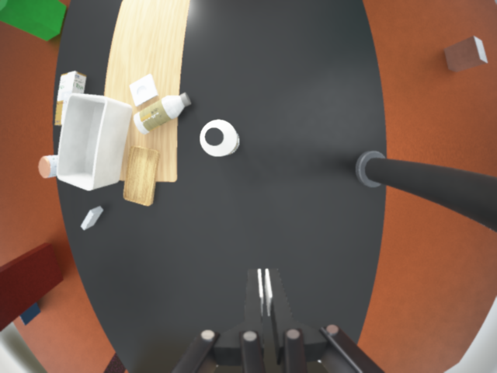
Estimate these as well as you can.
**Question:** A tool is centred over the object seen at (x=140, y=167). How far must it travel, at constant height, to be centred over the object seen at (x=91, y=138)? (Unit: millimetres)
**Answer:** 146

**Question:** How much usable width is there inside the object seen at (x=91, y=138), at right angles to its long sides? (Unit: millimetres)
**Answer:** 122

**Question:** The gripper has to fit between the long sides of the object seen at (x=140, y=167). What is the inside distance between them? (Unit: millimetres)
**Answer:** 77

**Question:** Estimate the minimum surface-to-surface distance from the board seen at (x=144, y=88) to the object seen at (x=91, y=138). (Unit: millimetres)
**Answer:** 15

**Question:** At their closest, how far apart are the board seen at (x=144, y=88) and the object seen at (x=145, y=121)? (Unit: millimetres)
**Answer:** 30

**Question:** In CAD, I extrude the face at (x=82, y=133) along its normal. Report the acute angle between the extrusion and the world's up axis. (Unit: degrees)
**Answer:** 90

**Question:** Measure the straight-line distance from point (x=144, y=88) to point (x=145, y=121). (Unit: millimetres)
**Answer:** 110

